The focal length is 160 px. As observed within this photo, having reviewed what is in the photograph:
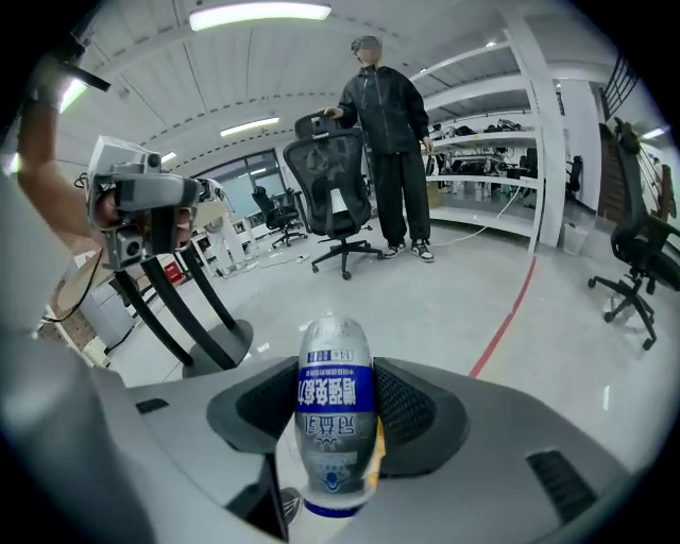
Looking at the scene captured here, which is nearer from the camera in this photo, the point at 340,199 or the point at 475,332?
the point at 475,332

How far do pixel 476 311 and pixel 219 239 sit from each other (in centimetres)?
298.1

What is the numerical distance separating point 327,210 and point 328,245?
3.673 ft

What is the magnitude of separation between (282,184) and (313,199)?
15.664 ft

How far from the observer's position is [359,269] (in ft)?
4.606

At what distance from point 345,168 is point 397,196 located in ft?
1.515

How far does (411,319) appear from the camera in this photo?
2.577 ft

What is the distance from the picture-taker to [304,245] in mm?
2592

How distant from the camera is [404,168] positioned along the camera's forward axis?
0.987m

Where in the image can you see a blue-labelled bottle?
(336, 415)

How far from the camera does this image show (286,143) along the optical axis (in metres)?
4.186

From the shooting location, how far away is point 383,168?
40.30 inches

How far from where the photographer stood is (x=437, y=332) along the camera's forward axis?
67.3cm

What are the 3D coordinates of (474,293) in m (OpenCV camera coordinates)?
(0.850, 0.088, 0.793)

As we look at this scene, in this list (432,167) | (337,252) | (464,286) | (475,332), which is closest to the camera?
(475,332)

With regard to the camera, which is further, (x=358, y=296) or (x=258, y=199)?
(x=258, y=199)

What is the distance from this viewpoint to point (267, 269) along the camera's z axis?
6.746 ft

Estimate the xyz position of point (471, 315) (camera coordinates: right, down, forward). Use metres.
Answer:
(0.717, 0.187, 0.682)
